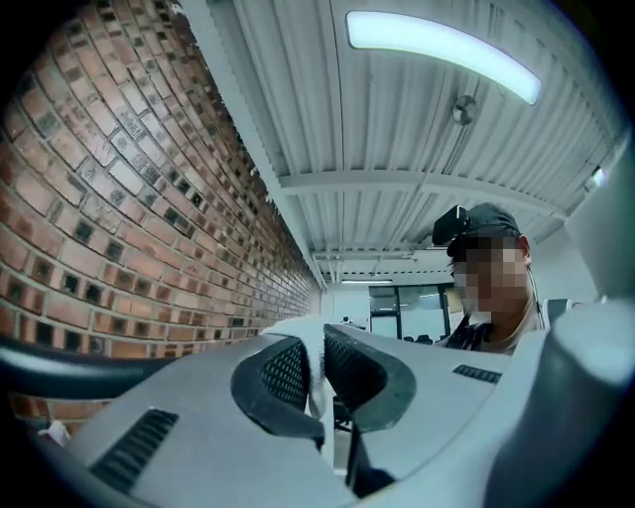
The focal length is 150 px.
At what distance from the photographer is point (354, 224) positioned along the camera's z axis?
7.162 feet

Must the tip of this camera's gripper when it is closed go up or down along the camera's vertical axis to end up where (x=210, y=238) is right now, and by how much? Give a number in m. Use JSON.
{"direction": "up", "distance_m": 0.111}

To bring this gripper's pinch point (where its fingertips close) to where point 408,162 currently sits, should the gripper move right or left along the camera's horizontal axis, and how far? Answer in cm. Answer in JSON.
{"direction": "right", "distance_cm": 88.2}

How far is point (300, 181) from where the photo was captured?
1.395 meters

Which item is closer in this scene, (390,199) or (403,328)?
(390,199)

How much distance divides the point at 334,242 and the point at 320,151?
166.5 cm

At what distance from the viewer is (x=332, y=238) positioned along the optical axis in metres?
2.576

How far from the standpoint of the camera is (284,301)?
1409 mm

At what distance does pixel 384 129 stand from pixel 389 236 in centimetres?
175.6

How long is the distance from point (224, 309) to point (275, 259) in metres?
0.644

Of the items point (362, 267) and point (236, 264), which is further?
point (362, 267)

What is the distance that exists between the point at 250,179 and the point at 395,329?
4873mm

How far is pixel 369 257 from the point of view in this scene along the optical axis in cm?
271.7

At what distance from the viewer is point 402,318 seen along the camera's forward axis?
3927 mm

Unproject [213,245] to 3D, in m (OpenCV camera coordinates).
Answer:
(-0.443, -0.029, 0.578)

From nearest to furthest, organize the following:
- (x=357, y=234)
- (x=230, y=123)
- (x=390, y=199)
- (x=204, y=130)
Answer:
(x=204, y=130), (x=230, y=123), (x=390, y=199), (x=357, y=234)

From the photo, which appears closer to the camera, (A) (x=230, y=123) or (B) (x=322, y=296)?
(A) (x=230, y=123)

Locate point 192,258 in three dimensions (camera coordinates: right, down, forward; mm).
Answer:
(-461, 23, 470)

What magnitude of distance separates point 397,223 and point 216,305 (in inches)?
91.76

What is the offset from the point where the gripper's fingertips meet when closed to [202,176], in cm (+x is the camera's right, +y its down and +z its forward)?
(-47.0, -36.5, 37.9)

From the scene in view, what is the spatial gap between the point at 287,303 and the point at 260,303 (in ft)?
1.788

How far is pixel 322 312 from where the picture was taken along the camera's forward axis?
4.016 meters

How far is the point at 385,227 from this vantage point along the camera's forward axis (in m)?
2.195

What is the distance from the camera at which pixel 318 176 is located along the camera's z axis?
138.6 centimetres

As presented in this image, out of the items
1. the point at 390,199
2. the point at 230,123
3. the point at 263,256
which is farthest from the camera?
the point at 390,199

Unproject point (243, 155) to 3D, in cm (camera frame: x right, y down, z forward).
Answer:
(-42.5, -57.0, 74.1)

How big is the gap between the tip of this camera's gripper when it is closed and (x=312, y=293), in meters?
2.828
